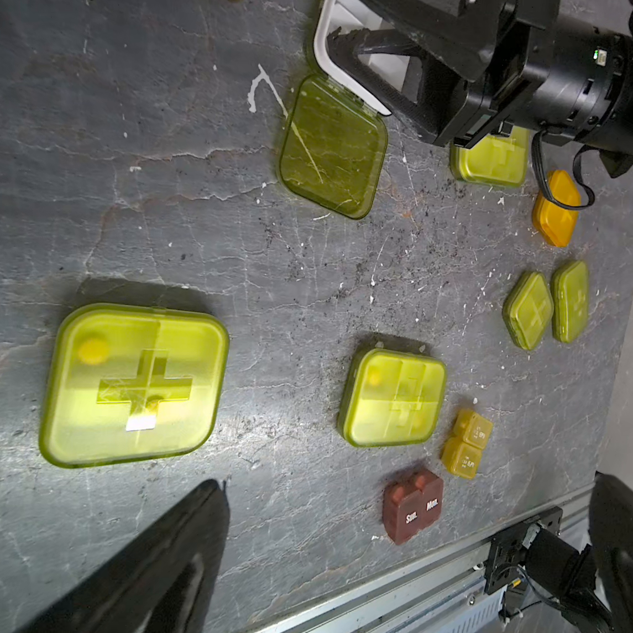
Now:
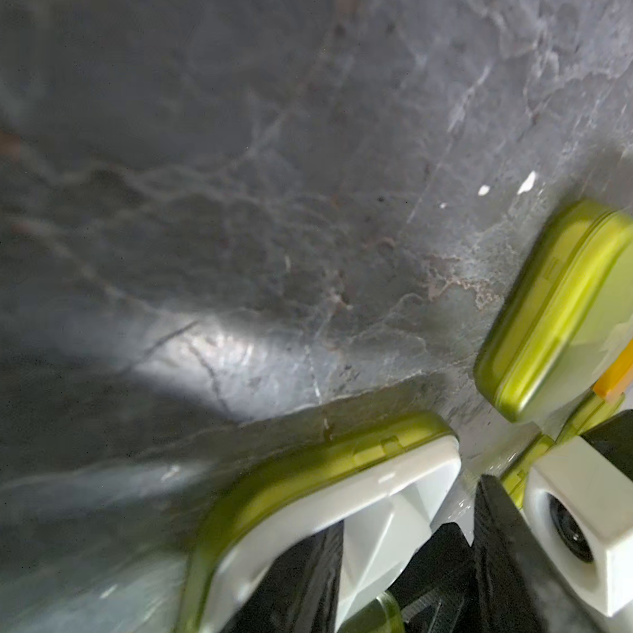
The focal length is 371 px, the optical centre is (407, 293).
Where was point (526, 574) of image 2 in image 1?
on the gripper
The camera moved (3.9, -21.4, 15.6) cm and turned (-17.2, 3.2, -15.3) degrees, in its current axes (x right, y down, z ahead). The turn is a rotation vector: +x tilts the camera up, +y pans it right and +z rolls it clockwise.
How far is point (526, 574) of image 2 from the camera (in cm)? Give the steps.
In image 1: it moves with the camera, so can't triangulate
Depth ≈ 6.6 cm
